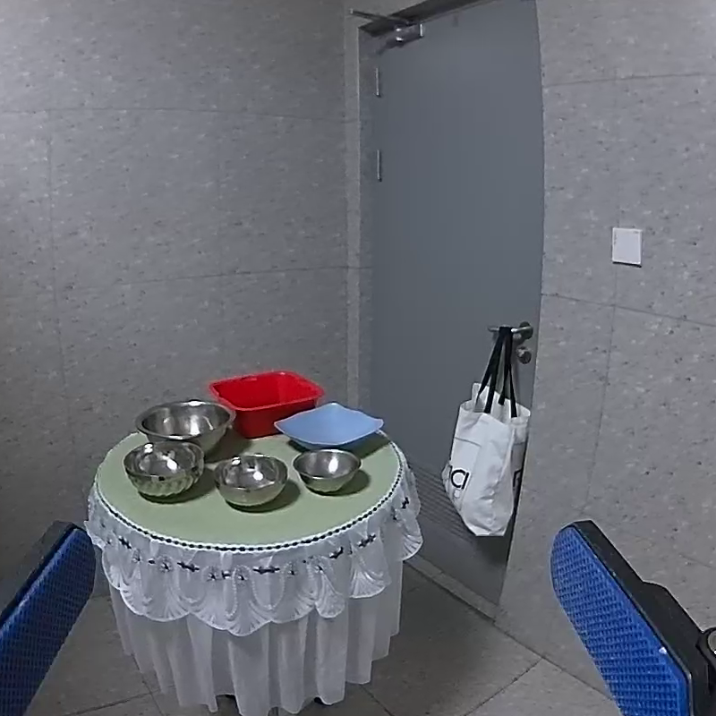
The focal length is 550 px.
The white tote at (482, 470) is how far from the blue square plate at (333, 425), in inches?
26
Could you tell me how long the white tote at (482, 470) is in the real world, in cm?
62
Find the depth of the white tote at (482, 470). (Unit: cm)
158
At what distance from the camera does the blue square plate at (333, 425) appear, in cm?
113
